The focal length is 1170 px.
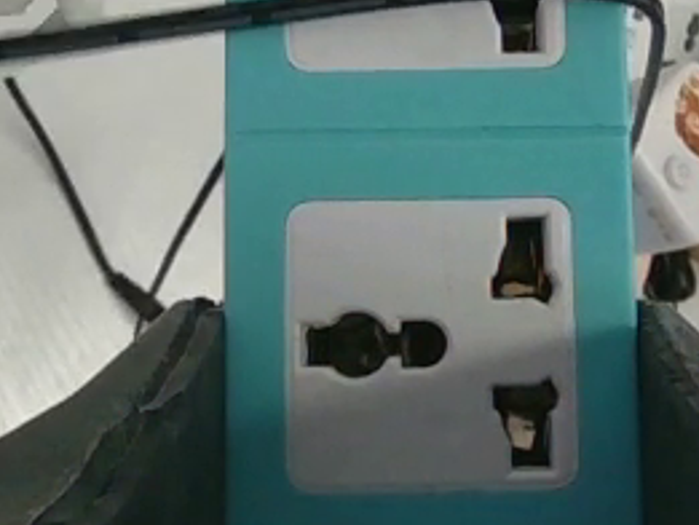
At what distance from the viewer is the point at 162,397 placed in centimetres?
10.8

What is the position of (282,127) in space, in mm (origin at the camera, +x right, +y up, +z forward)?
(-7, 15, 125)

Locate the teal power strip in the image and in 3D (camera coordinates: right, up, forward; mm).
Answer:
[429,135], at (9, 14, 123)

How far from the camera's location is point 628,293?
0.12 m

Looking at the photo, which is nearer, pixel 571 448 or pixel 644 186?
pixel 571 448

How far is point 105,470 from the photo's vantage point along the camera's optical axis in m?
0.09

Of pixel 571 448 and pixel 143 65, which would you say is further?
pixel 143 65

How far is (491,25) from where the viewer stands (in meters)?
0.12

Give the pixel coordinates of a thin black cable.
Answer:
(111, 30)

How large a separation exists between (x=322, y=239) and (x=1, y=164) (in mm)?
295

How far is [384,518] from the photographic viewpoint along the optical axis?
123 millimetres

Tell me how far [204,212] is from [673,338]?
320 millimetres

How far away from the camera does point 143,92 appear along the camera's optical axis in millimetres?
422

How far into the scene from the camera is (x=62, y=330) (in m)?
0.40

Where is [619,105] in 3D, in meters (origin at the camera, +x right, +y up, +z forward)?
(0.029, 0.017, 0.123)

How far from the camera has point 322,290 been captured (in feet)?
0.41

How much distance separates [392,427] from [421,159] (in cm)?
2.8

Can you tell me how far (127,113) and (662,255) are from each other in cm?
24.3
